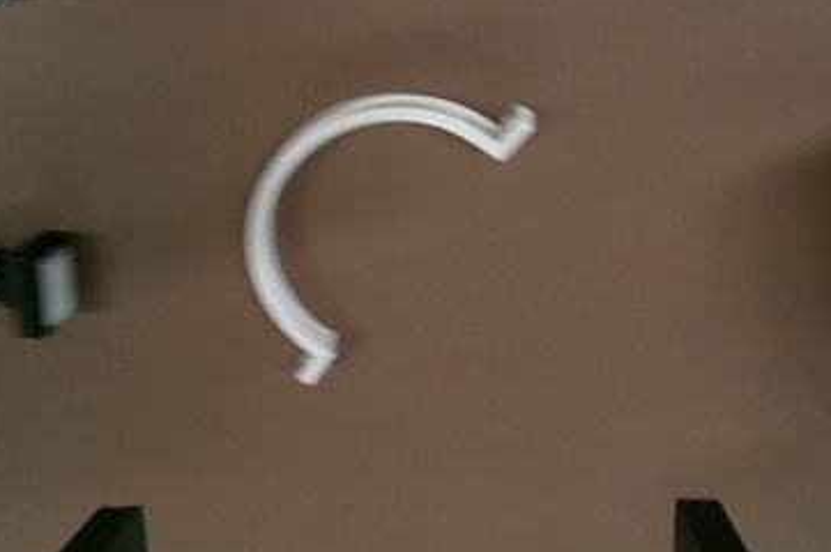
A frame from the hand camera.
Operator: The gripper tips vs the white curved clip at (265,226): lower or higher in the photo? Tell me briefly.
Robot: The gripper tips are lower in the photo.
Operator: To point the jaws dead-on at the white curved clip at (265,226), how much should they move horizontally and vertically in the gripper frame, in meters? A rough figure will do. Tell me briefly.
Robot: 0.10 m left and 0.01 m up, then it's aligned.
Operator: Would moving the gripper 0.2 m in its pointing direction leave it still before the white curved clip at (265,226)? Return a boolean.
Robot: true
